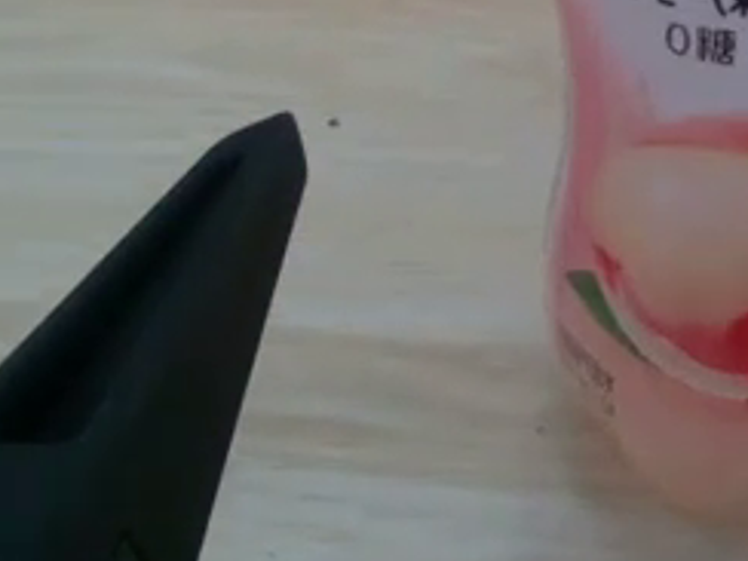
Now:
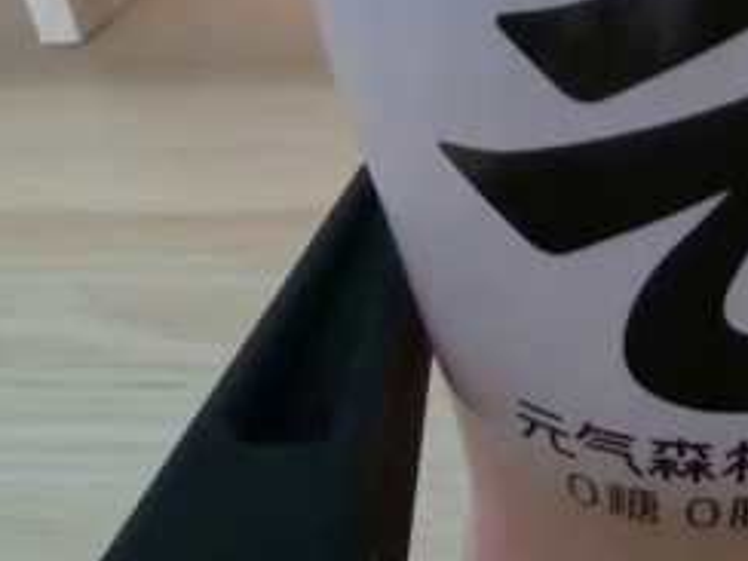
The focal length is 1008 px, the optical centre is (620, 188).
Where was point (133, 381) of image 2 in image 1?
[206, 109]
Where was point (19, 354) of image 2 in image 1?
[98, 87]
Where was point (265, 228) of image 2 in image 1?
out of view
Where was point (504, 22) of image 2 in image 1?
out of view
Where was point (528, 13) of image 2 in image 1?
out of view
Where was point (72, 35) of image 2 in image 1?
out of view
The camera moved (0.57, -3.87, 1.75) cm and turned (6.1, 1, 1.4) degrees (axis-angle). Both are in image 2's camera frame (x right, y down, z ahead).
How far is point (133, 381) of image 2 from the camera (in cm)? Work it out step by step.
Same point in image 1: (206, 109)
Lens distortion: small
With the camera's turn undone = (206, 109) rotated by (-6.1, -1, -1.4) degrees = (186, 227)
Disparity in y = 227 - 381 = -154 px
Pixels from centre = 227 - 188 = 39 px
Depth = (focal length * move down - pixels from centre * move ahead) / disparity = (1008 * (-3.87) - 39 * 1.75) / (-154) = (-3900.96 - 68.25) / (-154) = -3969.21 / (-154) = 25.8 cm
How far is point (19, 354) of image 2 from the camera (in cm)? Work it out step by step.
Same point in image 1: (98, 87)
Lens distortion: small
With the camera's turn undone = (98, 87) rotated by (-6.1, -1, -1.4) degrees = (77, 207)
Disparity in y = 207 - 354 = -147 px
Pixels from centre = 207 - 188 = 19 px
Depth = (focal length * move down - pixels from centre * move ahead) / disparity = (1008 * (-3.87) - 19 * 1.75) / (-147) = (-3900.96 - 33.25) / (-147) = -3934.21 / (-147) = 26.8 cm
